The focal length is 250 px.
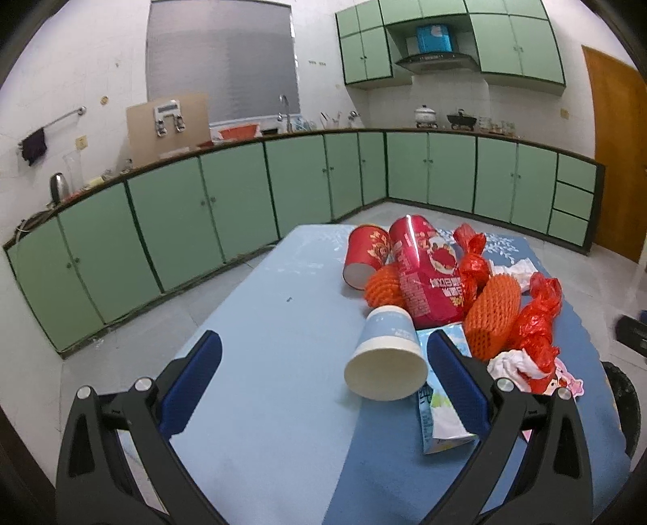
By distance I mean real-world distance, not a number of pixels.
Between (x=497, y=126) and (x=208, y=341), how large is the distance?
7.951ft

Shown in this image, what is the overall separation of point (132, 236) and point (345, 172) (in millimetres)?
1638

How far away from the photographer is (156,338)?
1008mm

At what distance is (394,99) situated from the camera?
2.414 m

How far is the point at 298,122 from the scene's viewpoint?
6.903ft

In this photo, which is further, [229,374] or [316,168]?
[316,168]

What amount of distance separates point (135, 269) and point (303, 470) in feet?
4.590

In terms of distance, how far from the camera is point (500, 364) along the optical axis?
159 mm

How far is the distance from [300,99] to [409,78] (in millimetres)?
1263

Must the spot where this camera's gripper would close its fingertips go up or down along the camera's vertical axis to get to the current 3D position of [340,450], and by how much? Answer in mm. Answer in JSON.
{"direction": "down", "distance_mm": 119}

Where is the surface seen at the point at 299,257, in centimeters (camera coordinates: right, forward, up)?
(-4.9, 46.8, 1.4)

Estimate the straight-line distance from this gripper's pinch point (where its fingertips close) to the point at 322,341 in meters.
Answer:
0.159

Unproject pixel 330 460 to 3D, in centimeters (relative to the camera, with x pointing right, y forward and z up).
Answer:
(0.4, 15.7, -15.9)

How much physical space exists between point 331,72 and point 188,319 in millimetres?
2737

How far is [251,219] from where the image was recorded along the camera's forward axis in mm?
1545

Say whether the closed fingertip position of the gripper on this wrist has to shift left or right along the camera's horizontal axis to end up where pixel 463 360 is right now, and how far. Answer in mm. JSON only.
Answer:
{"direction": "right", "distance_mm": 53}

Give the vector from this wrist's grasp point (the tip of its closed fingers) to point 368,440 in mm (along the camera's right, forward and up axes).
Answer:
(36, 38, -113)

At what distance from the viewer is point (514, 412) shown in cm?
4.8

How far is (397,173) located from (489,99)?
134.4cm

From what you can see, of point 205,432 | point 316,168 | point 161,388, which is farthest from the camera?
point 316,168

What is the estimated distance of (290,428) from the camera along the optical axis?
18.7cm

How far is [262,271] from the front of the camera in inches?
17.28

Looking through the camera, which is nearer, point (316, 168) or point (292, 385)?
point (292, 385)

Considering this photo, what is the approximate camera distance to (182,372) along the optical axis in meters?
0.073

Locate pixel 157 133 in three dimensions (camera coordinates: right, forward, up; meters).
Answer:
(-1.014, 1.094, 0.794)

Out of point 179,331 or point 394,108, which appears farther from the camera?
point 394,108

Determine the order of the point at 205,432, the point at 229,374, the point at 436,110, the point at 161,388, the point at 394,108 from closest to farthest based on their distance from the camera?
the point at 161,388 < the point at 205,432 < the point at 229,374 < the point at 436,110 < the point at 394,108
